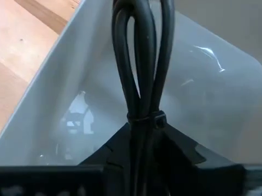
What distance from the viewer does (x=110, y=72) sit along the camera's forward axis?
0.127m

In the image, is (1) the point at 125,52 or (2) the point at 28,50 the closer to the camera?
(1) the point at 125,52

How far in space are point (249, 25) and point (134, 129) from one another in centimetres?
11.5

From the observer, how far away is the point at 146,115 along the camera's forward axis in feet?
0.300

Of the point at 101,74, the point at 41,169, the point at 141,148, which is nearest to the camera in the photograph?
the point at 41,169

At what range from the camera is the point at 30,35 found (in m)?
0.130

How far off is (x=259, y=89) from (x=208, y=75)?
4.1 cm

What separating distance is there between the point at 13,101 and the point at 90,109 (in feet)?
0.189

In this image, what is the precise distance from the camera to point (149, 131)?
0.091 metres

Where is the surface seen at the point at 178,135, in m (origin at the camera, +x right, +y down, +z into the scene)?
(0.022, 0.018, 0.083)

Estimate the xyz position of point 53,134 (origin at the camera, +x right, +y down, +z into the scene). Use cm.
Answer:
(-5.7, 2.7, 12.9)

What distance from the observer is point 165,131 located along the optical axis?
89 mm

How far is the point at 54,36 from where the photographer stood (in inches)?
5.14

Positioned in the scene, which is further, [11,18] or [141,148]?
[11,18]

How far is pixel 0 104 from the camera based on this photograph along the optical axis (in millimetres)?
129

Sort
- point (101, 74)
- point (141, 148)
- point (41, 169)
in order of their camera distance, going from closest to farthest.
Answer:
1. point (41, 169)
2. point (141, 148)
3. point (101, 74)

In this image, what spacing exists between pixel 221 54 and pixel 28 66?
144 mm

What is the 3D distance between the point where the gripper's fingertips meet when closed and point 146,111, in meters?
0.021

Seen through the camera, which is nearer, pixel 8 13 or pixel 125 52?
pixel 125 52

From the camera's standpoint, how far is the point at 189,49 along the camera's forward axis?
0.130 metres

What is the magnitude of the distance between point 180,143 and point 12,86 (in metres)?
0.125

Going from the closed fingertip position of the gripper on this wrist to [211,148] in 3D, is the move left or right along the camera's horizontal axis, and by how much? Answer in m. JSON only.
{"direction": "right", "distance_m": 0.049}

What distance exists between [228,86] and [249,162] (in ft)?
0.193

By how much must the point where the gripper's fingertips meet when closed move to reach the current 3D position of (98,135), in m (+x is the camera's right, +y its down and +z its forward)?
(-0.034, 0.009, 0.021)

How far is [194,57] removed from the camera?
5.13 inches

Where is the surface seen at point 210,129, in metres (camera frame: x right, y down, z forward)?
(0.059, 0.023, 0.131)

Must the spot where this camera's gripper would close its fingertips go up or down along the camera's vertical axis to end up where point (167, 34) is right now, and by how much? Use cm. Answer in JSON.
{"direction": "up", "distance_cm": 5.2}
